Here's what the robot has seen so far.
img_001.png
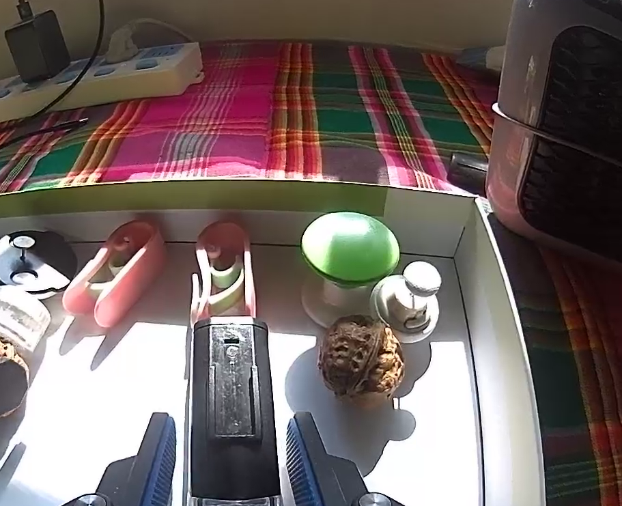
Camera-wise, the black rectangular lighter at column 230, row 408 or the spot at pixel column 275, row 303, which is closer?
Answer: the black rectangular lighter at column 230, row 408
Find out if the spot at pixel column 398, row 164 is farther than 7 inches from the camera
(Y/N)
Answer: Y
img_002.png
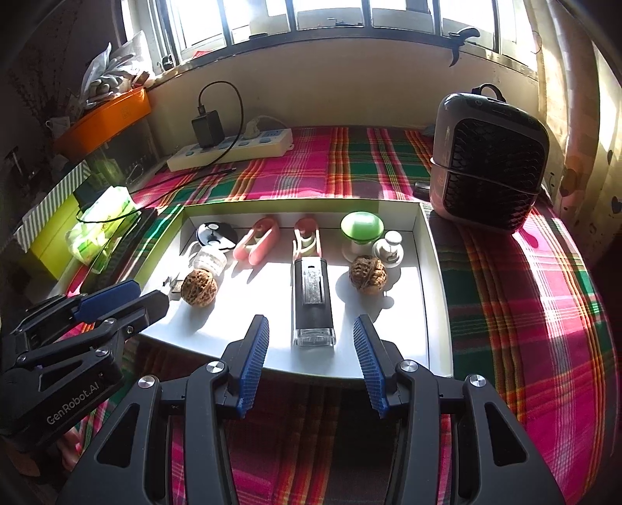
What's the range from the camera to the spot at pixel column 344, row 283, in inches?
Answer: 7.4 inches
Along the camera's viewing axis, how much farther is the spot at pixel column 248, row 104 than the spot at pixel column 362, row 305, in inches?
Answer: 9.8 inches
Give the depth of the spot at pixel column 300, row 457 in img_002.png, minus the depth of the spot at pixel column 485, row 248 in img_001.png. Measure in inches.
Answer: -1.6 inches
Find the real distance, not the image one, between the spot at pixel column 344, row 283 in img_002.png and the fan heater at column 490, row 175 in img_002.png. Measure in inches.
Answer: 6.5 inches
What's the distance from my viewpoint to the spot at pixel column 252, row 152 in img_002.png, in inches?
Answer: 14.3 inches
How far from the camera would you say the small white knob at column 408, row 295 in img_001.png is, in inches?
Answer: 5.7 inches
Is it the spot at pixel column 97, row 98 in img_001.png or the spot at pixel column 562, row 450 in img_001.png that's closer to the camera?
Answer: the spot at pixel column 562, row 450 in img_001.png
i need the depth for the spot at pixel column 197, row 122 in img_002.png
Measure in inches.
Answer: 13.8 inches
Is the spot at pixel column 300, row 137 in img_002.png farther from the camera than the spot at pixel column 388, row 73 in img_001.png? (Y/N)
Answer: Y
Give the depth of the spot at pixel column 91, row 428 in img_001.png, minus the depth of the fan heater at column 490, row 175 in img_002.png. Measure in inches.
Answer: -1.3 inches
